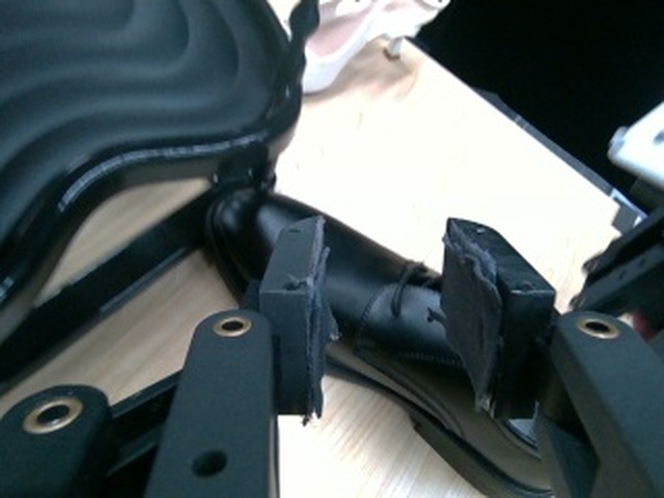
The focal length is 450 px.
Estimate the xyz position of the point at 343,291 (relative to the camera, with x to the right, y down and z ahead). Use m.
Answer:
(0.007, 0.024, 0.258)

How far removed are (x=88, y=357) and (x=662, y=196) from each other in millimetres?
297

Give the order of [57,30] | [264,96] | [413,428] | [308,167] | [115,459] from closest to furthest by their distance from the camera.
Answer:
1. [115,459]
2. [57,30]
3. [264,96]
4. [413,428]
5. [308,167]

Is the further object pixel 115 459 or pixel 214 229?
pixel 214 229

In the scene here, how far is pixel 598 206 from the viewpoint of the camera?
1.559 ft

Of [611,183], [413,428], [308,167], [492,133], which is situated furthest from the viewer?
[611,183]

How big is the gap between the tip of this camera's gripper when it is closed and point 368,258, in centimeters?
16.0

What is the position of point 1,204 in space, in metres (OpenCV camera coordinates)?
(-0.129, -0.017, 0.176)

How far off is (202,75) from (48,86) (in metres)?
0.074

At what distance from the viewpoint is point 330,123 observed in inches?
16.42

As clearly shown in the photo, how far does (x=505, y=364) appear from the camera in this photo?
0.271 ft

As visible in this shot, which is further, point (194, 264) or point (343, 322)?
point (194, 264)

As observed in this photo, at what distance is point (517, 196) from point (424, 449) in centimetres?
26.9

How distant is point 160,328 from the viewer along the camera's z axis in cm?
28.3

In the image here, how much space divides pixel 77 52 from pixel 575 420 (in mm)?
244

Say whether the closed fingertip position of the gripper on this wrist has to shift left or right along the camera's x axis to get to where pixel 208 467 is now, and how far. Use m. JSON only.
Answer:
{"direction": "left", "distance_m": 0.026}

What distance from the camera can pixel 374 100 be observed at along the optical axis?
452 millimetres

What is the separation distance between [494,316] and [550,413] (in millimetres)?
19

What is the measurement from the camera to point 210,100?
0.803ft

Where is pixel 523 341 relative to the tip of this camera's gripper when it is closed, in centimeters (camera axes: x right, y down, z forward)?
(2.3, 1.5, -3.1)

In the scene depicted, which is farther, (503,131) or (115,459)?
(503,131)

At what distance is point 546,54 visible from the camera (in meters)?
1.220

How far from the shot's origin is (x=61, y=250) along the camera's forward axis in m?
0.190

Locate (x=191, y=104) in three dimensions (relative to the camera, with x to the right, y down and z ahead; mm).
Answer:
(-73, -76, 237)

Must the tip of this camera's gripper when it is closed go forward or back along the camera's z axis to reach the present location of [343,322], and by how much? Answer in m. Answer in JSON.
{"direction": "forward", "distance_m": 0.143}

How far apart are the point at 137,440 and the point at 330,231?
227 mm

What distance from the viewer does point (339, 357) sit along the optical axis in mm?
272
